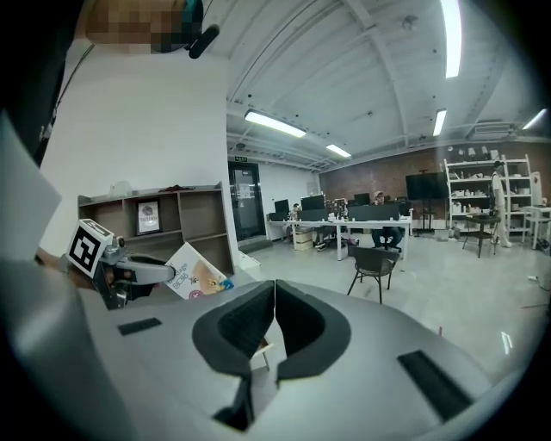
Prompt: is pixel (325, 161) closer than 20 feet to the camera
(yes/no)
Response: yes

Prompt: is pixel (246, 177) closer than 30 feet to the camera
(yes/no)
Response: yes

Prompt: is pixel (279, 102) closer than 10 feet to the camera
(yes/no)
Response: yes

